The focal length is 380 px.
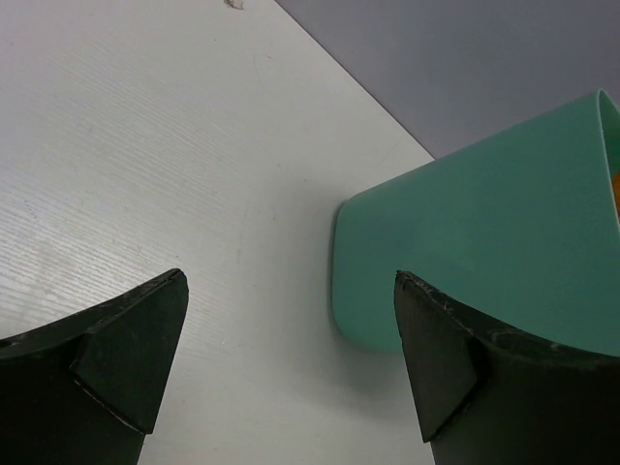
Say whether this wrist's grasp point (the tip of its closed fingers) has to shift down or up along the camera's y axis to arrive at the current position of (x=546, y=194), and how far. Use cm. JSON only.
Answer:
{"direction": "up", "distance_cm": 4.5}

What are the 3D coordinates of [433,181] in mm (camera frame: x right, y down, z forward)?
(116, -48, 336)

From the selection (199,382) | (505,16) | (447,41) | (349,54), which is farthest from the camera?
(349,54)

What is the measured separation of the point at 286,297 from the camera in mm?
376

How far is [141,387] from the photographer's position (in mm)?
109

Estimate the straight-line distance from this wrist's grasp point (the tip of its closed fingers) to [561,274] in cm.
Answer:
18.9

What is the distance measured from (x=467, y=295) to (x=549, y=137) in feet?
0.41

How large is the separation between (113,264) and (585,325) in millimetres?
317

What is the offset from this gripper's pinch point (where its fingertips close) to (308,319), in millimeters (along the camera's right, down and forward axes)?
(11, 68, 240)

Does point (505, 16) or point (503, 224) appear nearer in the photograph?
point (503, 224)

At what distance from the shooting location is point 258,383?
0.34 metres

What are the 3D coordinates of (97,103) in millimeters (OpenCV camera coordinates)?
(-161, -105, 296)

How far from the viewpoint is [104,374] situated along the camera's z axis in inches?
3.48

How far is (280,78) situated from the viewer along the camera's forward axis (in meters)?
0.43

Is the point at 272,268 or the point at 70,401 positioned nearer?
the point at 70,401

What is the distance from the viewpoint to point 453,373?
90 mm

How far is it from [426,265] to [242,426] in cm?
20.6

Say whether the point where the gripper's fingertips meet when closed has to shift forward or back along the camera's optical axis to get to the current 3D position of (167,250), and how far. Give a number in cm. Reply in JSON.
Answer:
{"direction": "forward", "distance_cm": 15.9}

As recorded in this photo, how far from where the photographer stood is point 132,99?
1.033 ft

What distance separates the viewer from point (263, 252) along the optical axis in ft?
1.22

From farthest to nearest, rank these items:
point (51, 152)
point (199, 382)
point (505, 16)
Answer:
1. point (505, 16)
2. point (199, 382)
3. point (51, 152)

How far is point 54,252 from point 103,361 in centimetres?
21.0

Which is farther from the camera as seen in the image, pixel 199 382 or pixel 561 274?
pixel 199 382

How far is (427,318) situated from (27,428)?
94 mm

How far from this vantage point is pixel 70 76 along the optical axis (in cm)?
28.7

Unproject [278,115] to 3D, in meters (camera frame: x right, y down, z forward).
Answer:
(-0.027, -0.133, 0.420)

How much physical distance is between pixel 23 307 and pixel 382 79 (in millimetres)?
478
